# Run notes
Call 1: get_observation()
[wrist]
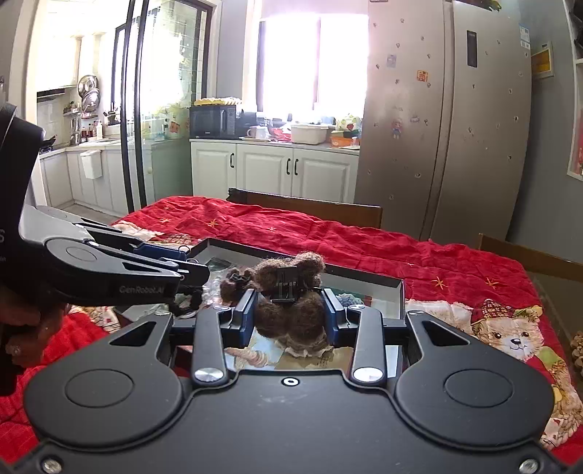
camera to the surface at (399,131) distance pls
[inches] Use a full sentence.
In camera coordinates, the surface at (399,131) has a depth of 47.3 inches.
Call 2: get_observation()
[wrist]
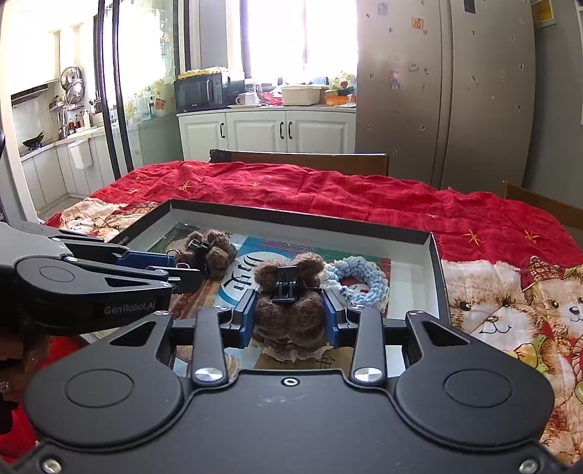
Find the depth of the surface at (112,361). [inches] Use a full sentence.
The camera sees the surface at (112,361) at a depth of 2.0 inches.
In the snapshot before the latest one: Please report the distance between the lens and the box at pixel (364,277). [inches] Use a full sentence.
The distance from the camera to the box at pixel (364,277) is 14.8 inches.
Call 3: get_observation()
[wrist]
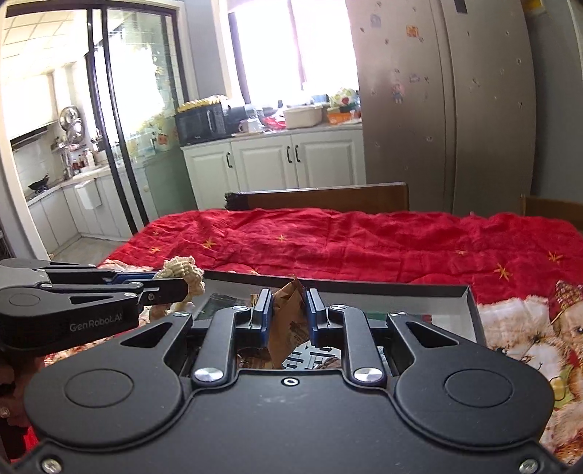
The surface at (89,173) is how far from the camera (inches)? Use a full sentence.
The surface at (89,173) has a depth from the camera of 89.1 inches.
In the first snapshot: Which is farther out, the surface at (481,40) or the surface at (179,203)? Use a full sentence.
Between the surface at (481,40) and the surface at (179,203), the one lying at greater depth is the surface at (481,40).
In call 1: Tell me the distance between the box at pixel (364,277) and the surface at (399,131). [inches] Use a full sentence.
The estimated distance from the surface at (399,131) to the box at pixel (364,277) is 42.7 inches.
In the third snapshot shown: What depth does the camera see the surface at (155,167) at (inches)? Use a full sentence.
The surface at (155,167) lies at roughly 76.1 inches from the camera.
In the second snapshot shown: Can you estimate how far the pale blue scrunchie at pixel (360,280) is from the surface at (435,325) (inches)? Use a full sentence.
A string stretched from the surface at (435,325) to the pale blue scrunchie at pixel (360,280) would measure 6.4 inches.
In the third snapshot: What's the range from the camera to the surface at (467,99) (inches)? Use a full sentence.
From the lens, the surface at (467,99) is about 36.1 inches away.
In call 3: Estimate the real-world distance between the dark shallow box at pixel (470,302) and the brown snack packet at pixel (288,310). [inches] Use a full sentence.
Going straight from the dark shallow box at pixel (470,302) to the brown snack packet at pixel (288,310) covers 7.9 inches.
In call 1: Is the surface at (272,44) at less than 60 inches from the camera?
Nope.
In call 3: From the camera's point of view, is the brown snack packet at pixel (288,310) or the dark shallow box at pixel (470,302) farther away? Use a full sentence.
Out of the dark shallow box at pixel (470,302) and the brown snack packet at pixel (288,310), the one further from the camera is the dark shallow box.
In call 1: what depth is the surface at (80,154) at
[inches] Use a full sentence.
The surface at (80,154) is at a depth of 88.4 inches.
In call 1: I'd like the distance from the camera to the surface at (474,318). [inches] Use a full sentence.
As far as I can tell, the surface at (474,318) is 12.7 inches from the camera.
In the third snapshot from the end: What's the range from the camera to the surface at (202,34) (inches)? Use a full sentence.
The depth of the surface at (202,34) is 75.5 inches.
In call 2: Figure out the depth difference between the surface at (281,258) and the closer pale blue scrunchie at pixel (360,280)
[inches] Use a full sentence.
Measured from the camera, the surface at (281,258) sits behind the pale blue scrunchie at pixel (360,280) by 1.5 inches.
